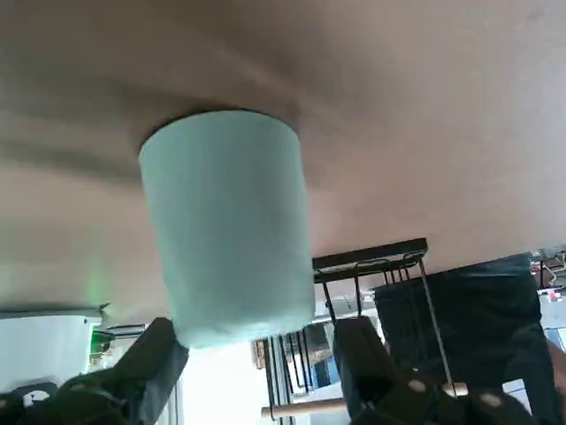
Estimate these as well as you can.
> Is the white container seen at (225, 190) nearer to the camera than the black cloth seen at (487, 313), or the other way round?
the white container
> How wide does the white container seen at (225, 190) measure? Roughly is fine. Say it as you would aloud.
fifty-nine millimetres
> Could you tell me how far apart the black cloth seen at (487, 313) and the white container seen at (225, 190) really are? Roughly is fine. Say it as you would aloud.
seven hundred sixty-five millimetres
